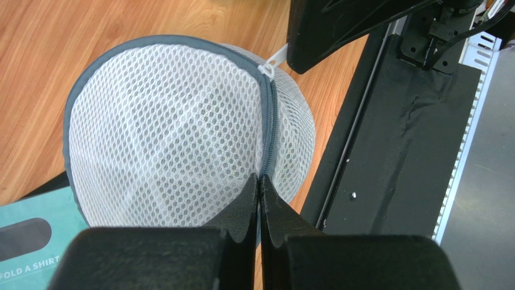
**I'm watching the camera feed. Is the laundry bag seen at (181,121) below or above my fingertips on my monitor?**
above

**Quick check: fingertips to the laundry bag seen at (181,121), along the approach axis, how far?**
25mm

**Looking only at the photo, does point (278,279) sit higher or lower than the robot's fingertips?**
lower

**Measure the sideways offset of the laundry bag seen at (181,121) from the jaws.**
left by 45mm

